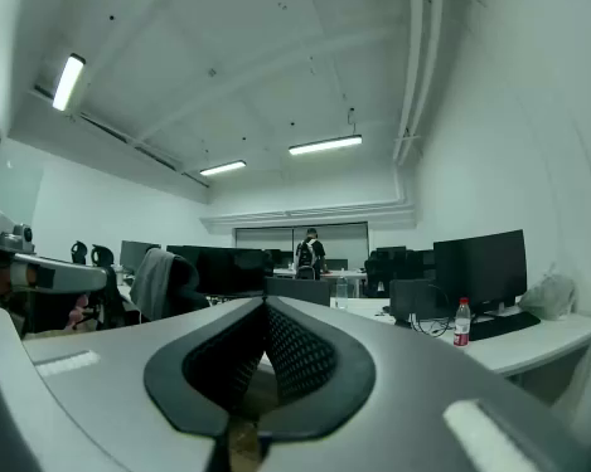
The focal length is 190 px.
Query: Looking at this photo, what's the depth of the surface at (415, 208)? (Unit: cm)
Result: Around 367.8 cm.
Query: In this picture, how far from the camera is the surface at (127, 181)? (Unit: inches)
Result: Around 114.9 in.
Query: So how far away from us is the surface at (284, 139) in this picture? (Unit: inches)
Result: Around 136.2 in.
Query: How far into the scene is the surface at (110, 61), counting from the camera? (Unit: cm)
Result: Around 109.3 cm.
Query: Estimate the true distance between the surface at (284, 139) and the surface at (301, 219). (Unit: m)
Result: Around 1.879 m.
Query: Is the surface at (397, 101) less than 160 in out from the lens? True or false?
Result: True.
